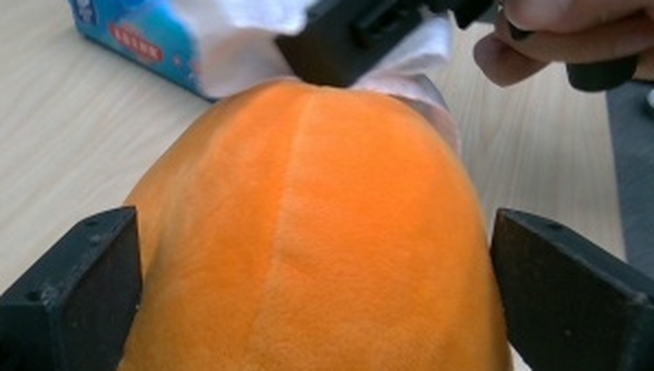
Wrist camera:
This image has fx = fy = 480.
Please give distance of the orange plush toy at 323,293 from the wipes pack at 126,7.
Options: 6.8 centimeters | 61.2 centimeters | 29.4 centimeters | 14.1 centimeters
29.4 centimeters
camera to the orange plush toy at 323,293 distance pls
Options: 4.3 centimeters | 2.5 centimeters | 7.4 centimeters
7.4 centimeters
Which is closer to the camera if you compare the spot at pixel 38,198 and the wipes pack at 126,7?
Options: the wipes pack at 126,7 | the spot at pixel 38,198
the spot at pixel 38,198
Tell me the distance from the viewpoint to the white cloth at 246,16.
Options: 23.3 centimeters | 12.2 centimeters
12.2 centimeters
